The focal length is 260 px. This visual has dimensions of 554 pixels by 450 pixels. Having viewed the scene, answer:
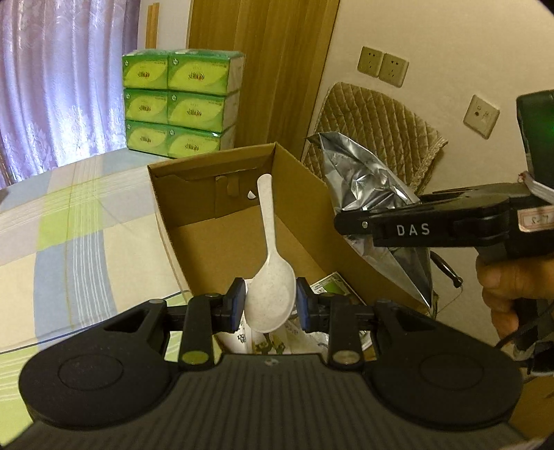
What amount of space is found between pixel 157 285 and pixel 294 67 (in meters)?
0.754

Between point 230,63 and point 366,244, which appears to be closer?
point 366,244

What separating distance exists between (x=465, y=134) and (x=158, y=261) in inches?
29.86

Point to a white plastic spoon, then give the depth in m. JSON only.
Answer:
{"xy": [270, 277], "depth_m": 0.160}

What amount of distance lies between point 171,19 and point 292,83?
0.452 m

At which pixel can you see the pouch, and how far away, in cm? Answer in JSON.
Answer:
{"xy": [364, 173], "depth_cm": 18.9}

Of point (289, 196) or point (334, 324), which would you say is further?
point (289, 196)

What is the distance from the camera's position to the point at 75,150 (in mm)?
1132

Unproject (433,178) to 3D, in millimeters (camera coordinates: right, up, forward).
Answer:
(469, 127, 638)

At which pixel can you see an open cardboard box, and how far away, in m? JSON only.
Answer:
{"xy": [305, 194], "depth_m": 0.388}

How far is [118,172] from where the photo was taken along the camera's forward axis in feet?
1.643

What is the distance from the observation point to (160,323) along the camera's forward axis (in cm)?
8.2

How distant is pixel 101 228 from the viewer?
383 mm

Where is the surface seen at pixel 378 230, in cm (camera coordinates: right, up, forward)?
(6.4, -0.5, 14.7)

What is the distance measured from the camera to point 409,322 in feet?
0.255

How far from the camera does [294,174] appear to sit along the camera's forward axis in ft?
1.304

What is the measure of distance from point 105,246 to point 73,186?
221 mm

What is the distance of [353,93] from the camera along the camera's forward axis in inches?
27.78

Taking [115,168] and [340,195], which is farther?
[115,168]

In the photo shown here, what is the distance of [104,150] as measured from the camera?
124.3 cm
